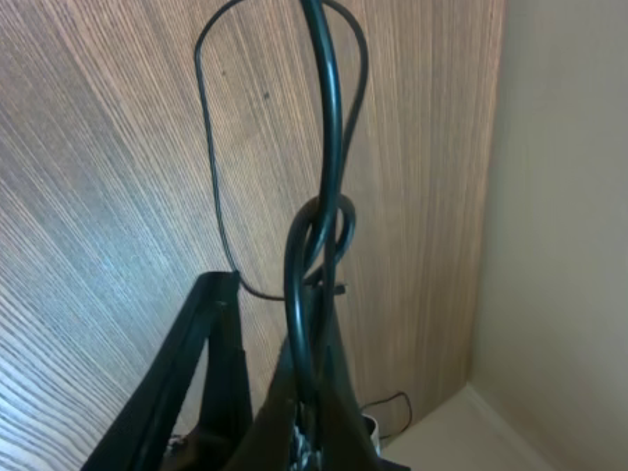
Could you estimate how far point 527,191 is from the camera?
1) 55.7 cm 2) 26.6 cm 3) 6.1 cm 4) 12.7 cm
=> 1) 55.7 cm
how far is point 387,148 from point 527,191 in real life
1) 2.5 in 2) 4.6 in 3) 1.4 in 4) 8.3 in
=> 4) 8.3 in
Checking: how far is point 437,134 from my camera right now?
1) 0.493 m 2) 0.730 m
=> 1) 0.493 m
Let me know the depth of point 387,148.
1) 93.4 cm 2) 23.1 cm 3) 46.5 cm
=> 3) 46.5 cm
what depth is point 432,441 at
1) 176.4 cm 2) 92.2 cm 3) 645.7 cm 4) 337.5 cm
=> 2) 92.2 cm
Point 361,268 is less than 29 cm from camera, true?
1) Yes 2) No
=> 2) No
